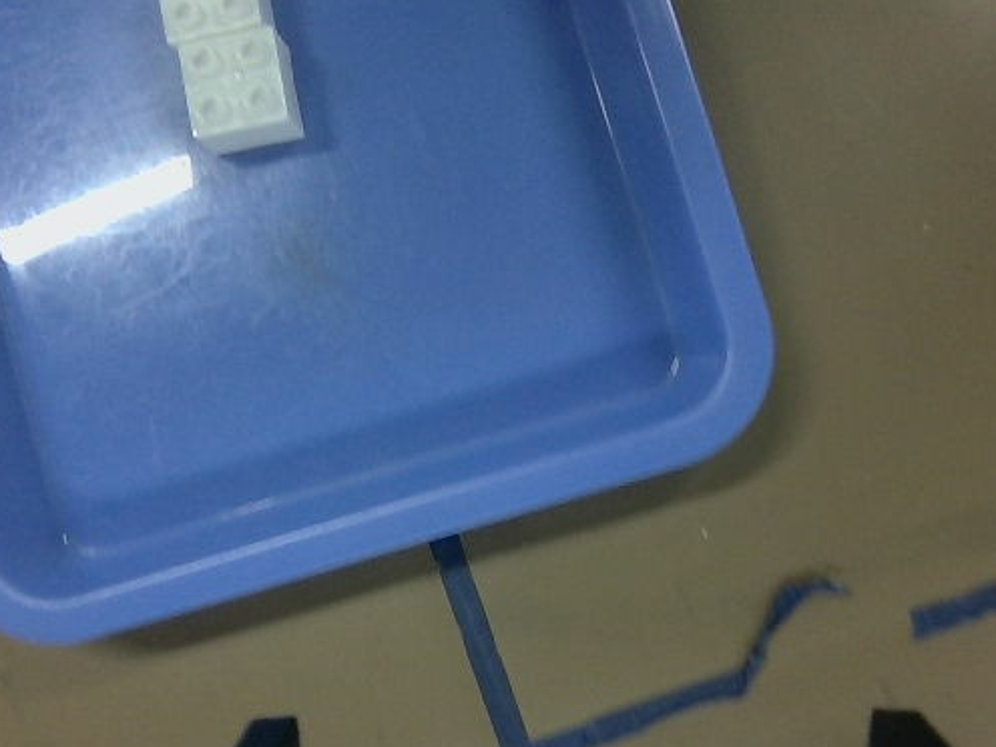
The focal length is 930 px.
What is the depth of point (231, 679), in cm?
31.4
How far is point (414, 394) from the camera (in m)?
0.314
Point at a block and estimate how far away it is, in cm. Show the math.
Location: (239, 93)
Edges: (229, 32), (251, 146)
Size in pixels = √((251 − 229)² + (146 − 32)²) = 116 px
Real size ≈ 3.6 cm
Depth = focal length × real size / size in pixels = 930 × 3.6 / 116 = 28.9 cm
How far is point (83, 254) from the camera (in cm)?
32.1
